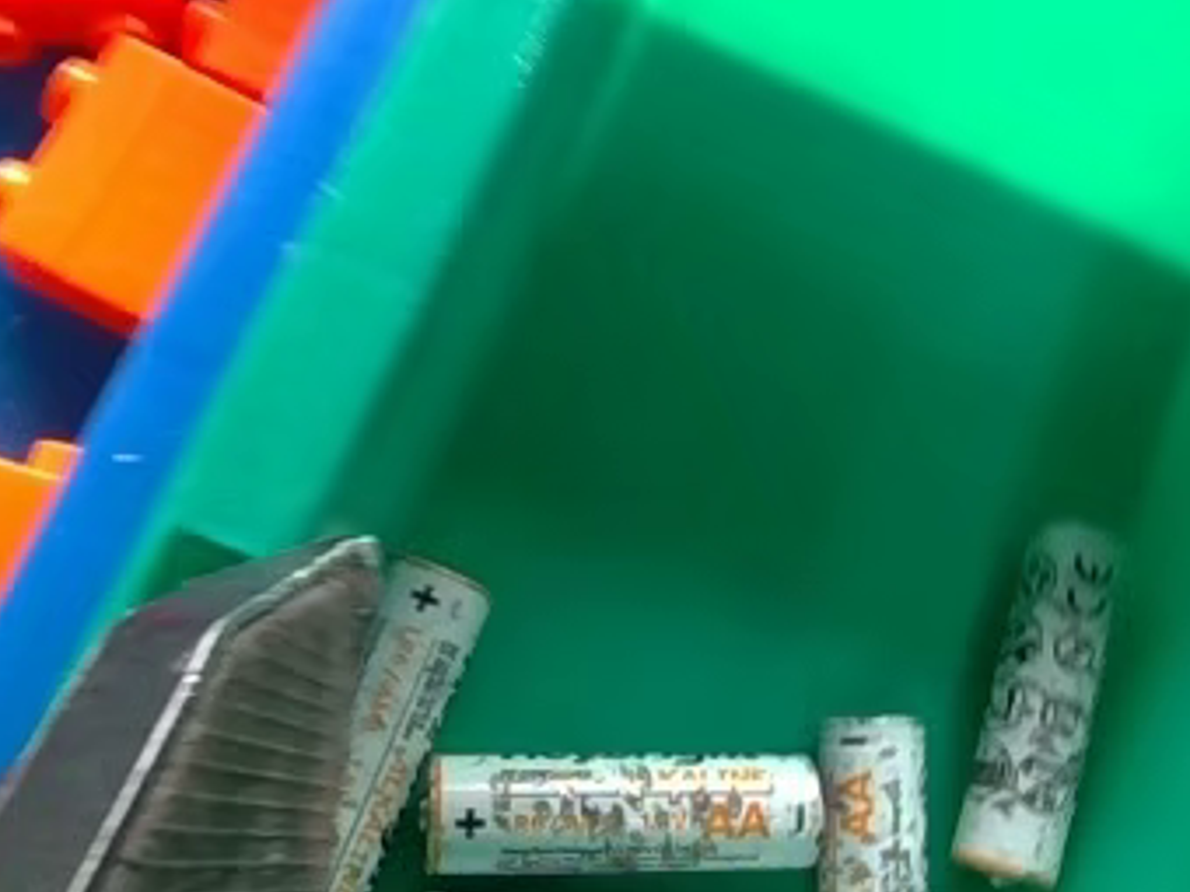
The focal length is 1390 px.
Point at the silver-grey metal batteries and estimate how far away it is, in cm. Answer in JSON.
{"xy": [624, 813], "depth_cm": 16.8}
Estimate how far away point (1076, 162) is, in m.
0.203
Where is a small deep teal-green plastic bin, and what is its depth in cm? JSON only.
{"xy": [1037, 92], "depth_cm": 19.1}
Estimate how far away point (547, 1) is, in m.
0.125
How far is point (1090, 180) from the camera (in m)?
0.206
